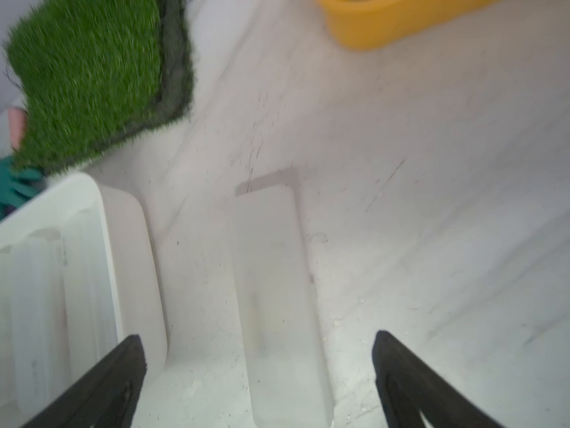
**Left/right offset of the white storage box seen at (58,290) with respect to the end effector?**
left: 28.4 cm

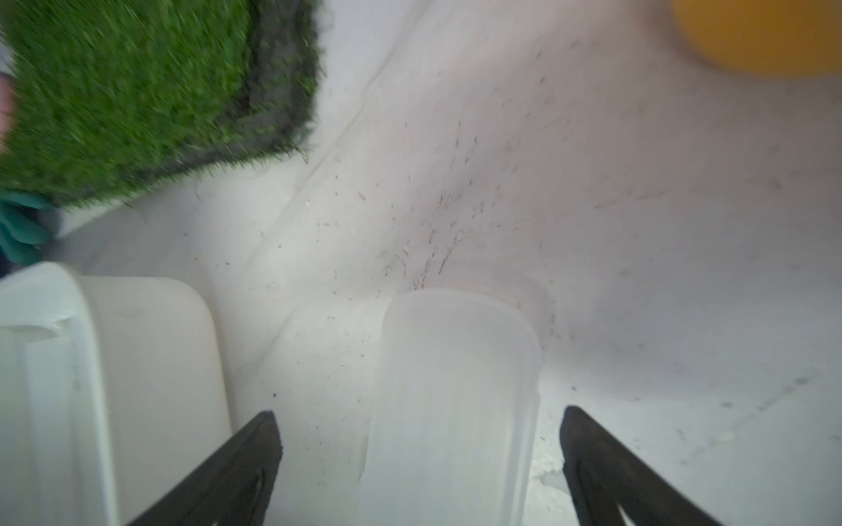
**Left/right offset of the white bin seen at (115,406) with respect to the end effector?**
left: 14.4 cm

